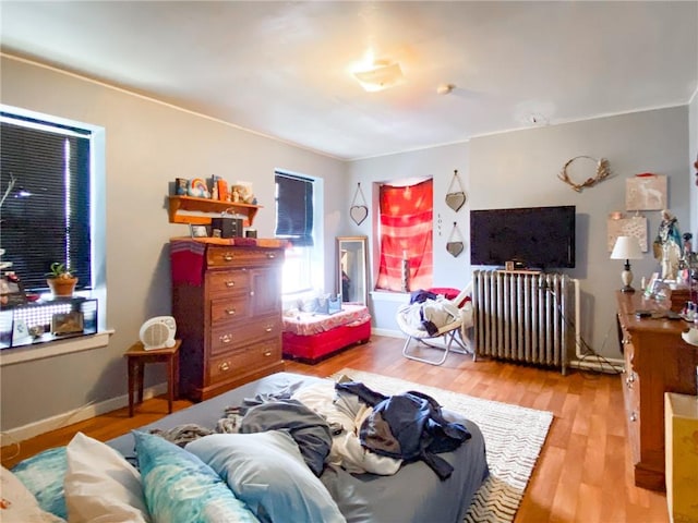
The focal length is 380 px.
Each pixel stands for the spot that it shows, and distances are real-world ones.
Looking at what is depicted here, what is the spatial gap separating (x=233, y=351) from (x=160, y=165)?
5.49 ft

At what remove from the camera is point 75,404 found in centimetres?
274

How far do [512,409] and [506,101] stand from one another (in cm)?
246

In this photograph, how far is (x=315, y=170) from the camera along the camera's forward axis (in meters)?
4.93

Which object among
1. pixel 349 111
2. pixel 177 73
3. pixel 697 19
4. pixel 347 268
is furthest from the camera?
pixel 347 268

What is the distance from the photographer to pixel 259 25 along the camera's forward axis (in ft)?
6.75

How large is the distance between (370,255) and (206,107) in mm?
2794

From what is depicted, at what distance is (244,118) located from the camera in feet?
11.8

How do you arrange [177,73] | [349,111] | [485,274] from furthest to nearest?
[485,274], [349,111], [177,73]

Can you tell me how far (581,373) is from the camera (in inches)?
144

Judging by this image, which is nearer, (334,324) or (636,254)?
(636,254)

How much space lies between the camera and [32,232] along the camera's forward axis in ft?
8.71

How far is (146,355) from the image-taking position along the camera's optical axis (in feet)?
9.26

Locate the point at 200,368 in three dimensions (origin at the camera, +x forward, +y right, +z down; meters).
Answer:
(3.03, -1.17, 0.85)

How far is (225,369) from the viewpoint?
3168 millimetres

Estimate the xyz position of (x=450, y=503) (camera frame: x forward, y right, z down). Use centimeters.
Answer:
(142, 38, 89)

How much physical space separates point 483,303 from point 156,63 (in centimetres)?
354

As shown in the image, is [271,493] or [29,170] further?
[29,170]

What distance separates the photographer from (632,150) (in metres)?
3.49

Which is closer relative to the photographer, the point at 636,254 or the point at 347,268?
the point at 636,254

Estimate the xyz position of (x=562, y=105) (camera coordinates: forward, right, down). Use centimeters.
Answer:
(327, 182, -133)

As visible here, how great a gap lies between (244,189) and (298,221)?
1122 millimetres

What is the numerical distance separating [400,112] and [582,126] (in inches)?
70.2
